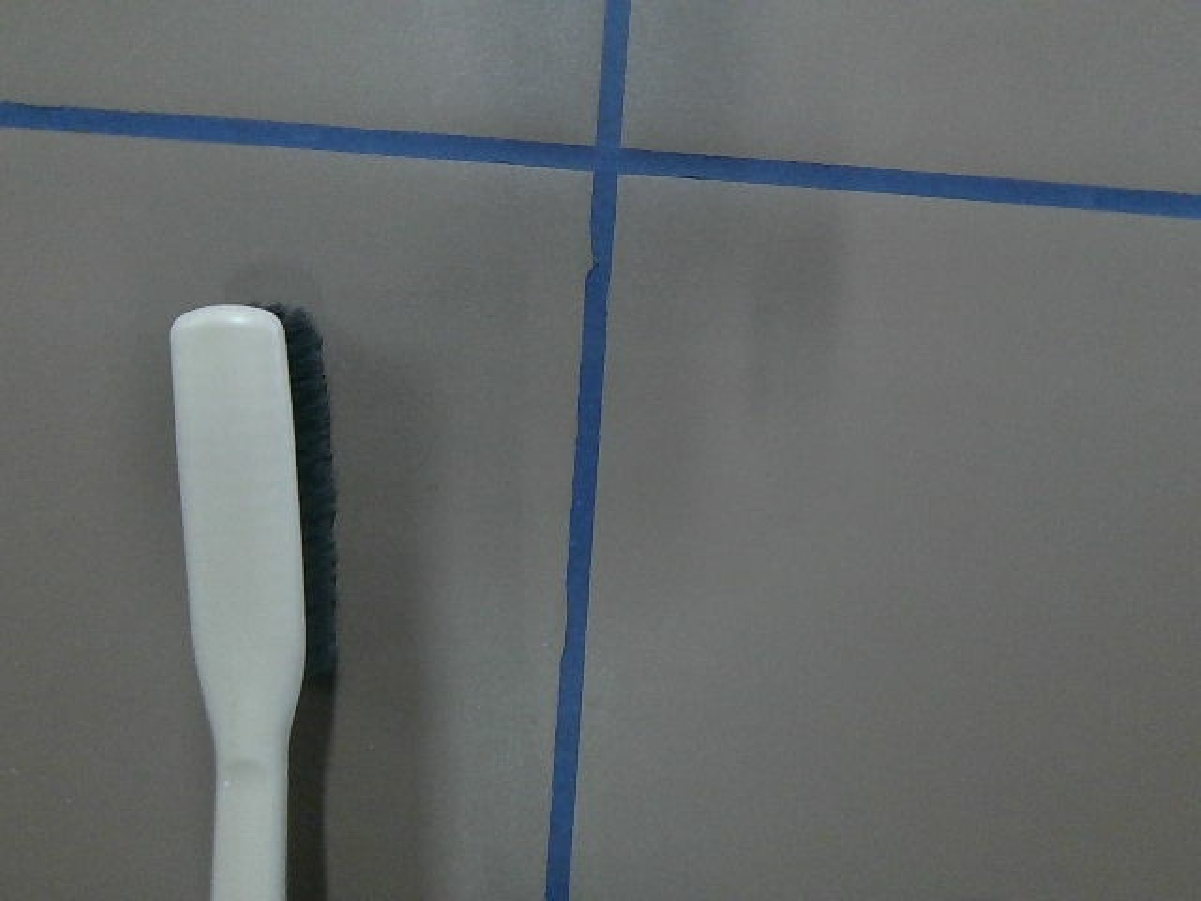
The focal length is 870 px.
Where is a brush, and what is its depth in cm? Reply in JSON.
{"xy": [248, 374], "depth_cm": 30.5}
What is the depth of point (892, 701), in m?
0.365
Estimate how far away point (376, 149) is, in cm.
34.2
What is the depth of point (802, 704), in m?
0.363
